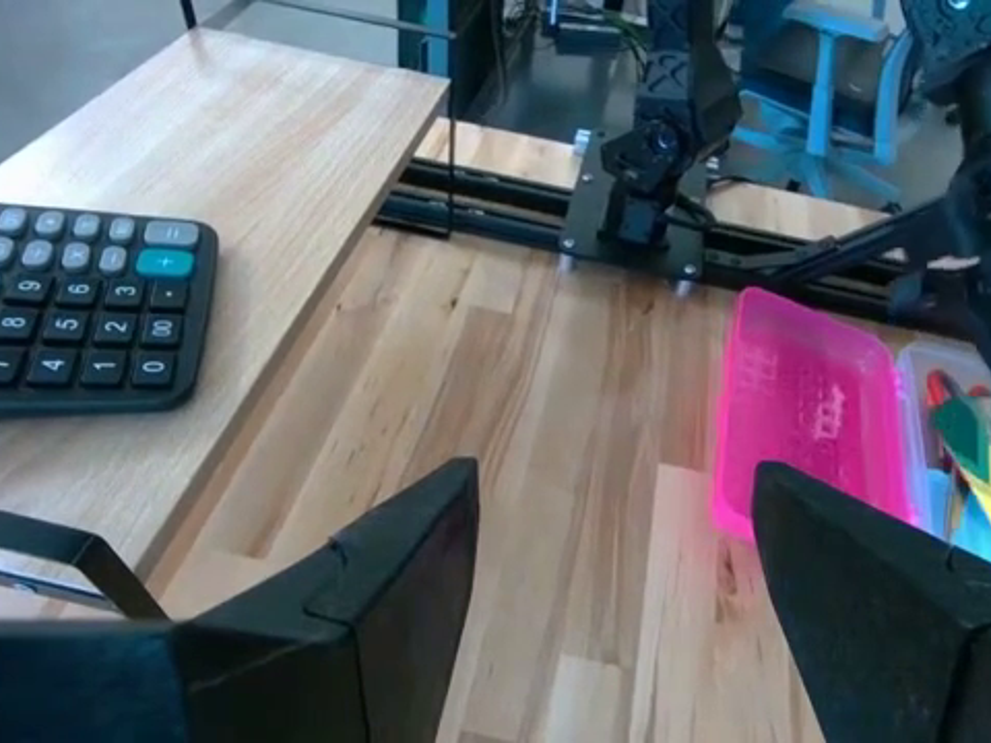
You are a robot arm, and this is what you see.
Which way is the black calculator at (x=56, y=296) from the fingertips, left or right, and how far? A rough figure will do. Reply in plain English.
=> The lateral shift required before the jaws line up with the black calculator at (x=56, y=296) is 23 centimeters to the left.
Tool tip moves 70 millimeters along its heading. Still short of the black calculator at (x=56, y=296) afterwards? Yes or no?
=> Yes
